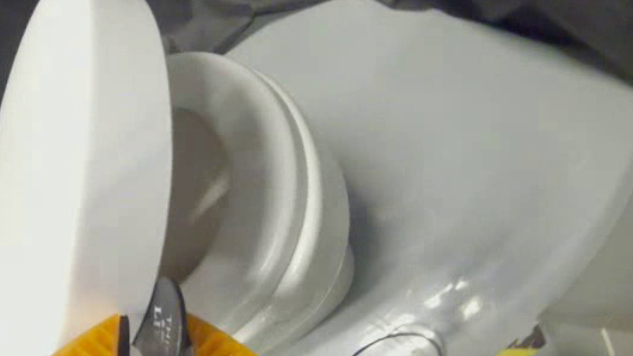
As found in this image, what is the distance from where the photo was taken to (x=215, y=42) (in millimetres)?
844

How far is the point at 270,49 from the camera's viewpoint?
724 millimetres

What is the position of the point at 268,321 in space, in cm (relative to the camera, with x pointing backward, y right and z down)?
(-21.9, -2.2, 9.9)

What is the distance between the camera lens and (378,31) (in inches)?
25.18

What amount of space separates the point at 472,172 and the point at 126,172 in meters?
0.472

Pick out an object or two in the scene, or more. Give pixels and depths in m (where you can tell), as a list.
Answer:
- toilet lid (75, 172)
- bowl (317, 244): 0.217 m
- seat (263, 190): 0.213 m
- pale grey floor (472, 136): 0.509 m

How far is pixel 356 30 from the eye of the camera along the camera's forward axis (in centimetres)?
65.8

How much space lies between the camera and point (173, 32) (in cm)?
84.1

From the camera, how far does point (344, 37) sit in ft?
2.172

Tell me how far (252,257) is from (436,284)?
0.335 m

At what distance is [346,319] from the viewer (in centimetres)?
47.7

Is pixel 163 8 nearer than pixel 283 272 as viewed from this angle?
No

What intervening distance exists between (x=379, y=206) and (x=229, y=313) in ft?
1.174

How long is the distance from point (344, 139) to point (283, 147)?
383 mm

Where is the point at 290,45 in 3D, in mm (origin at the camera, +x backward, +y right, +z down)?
(-706, -33, -286)

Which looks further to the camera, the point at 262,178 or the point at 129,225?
the point at 262,178

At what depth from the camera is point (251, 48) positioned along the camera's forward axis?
74.7 cm

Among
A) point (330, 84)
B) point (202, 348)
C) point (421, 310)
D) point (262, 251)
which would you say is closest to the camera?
point (202, 348)
